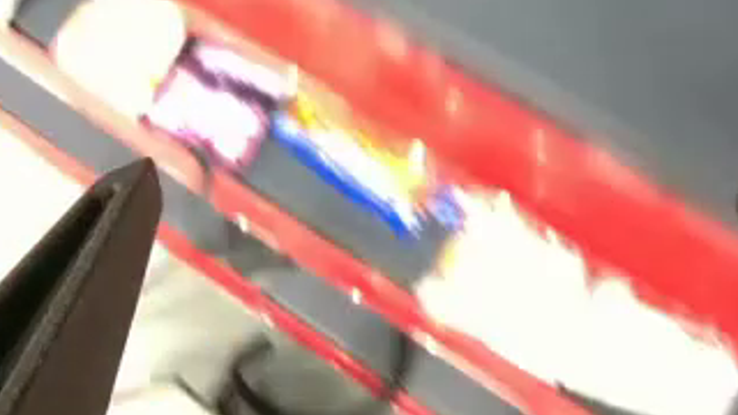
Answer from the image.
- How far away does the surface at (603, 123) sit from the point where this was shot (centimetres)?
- 25.7 centimetres
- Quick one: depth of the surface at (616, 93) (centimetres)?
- 26.1 centimetres
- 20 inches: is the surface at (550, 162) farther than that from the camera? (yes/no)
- no
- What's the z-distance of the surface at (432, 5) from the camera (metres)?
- 0.278 metres
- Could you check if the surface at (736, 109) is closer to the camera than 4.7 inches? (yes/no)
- no
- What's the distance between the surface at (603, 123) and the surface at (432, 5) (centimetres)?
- 7.5 centimetres
